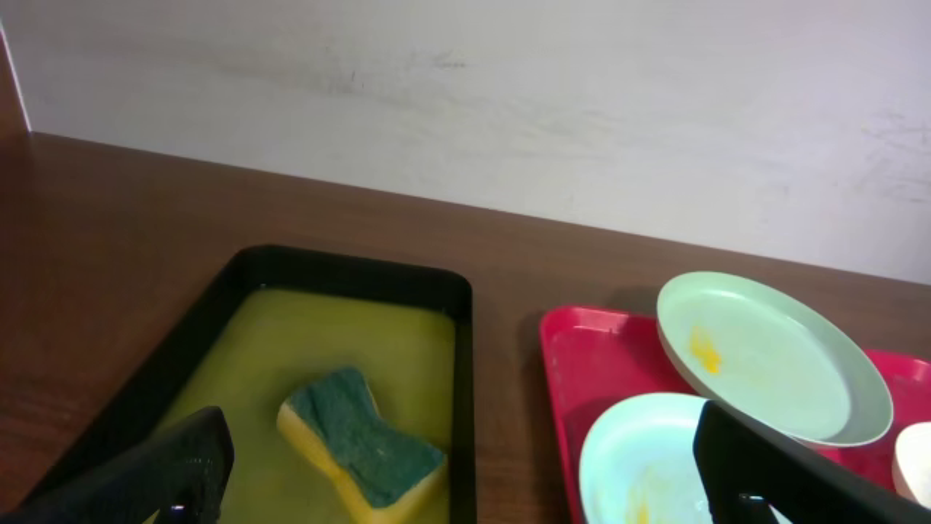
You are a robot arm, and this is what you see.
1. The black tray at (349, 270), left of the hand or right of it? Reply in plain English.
Hmm, left.
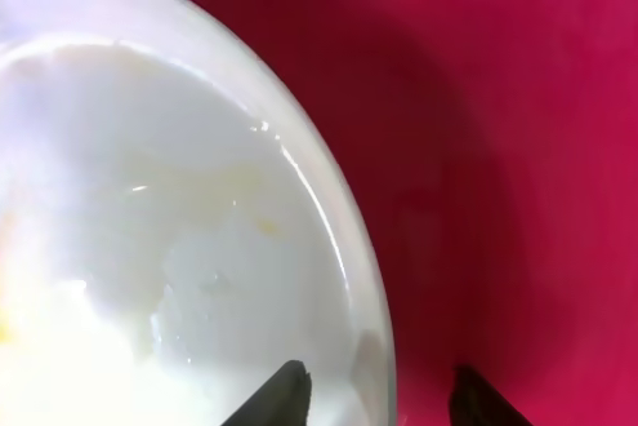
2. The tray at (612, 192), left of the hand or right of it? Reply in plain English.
Hmm, right.
